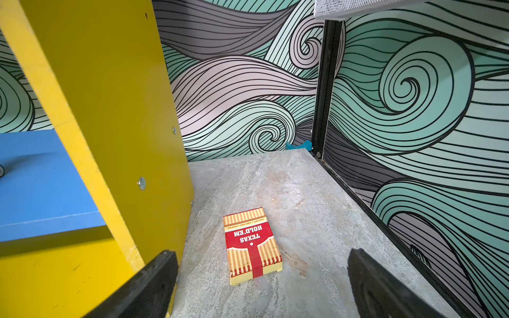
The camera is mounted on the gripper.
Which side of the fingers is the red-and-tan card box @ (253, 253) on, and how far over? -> 0.8 centimeters left.
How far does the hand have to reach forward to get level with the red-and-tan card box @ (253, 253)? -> 8.9 centimeters.
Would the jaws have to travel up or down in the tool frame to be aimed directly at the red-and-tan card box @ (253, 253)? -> Down.
